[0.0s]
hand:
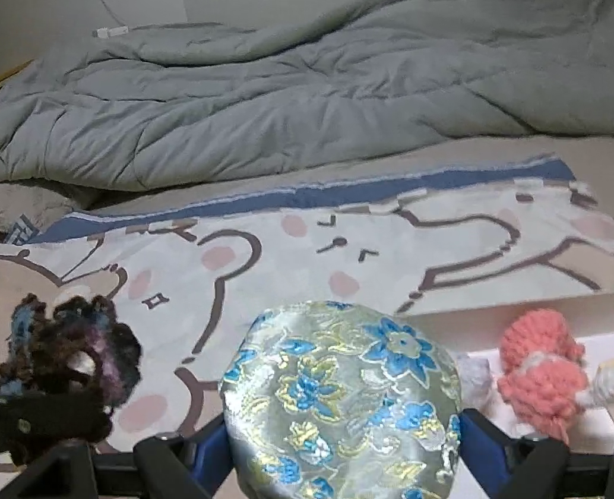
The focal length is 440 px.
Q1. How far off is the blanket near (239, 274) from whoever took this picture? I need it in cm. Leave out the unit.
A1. 50.0

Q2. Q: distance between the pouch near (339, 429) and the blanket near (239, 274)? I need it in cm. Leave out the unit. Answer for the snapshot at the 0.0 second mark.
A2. 40.4

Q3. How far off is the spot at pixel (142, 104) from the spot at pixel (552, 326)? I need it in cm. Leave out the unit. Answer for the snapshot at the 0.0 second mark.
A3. 81.7

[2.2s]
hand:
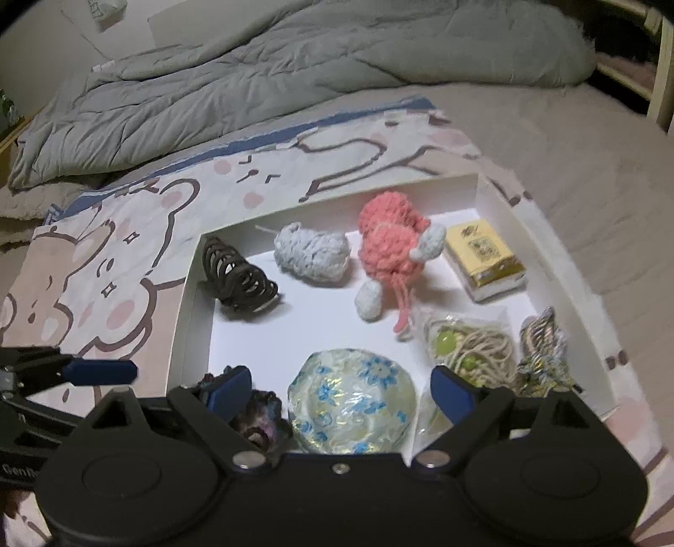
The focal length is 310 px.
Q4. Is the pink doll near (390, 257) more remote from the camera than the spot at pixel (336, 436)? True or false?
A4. true

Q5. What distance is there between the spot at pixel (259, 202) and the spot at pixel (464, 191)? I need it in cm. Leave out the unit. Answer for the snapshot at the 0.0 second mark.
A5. 28.3

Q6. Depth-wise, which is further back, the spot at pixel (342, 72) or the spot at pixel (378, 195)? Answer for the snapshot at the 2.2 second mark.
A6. spot at pixel (342, 72)

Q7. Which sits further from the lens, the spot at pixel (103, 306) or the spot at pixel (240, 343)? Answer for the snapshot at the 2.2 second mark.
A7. spot at pixel (103, 306)

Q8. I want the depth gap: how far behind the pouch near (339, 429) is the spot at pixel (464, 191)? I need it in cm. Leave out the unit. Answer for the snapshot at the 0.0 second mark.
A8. 43.6

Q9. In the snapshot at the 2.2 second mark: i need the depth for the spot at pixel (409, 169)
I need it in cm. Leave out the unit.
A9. 38.4

